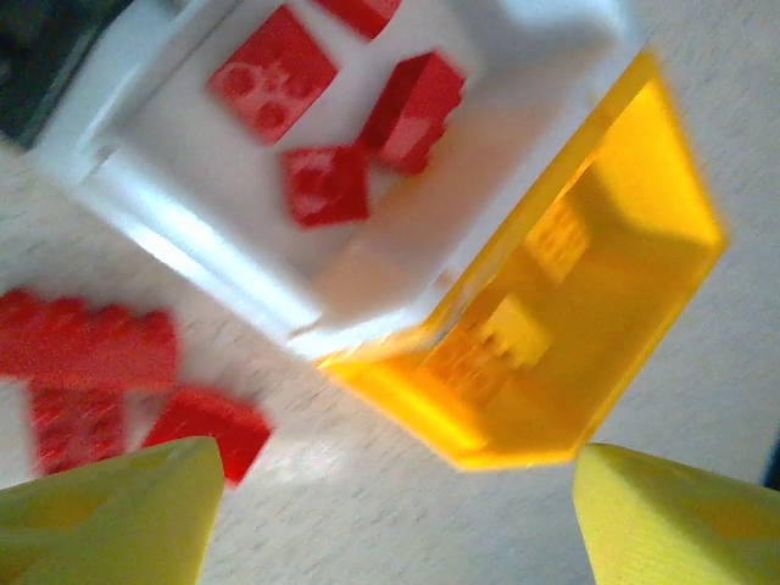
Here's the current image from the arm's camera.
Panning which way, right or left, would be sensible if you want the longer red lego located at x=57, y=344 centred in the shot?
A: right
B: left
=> B
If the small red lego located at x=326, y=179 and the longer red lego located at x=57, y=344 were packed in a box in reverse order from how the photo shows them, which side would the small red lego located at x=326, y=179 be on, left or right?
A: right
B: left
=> B
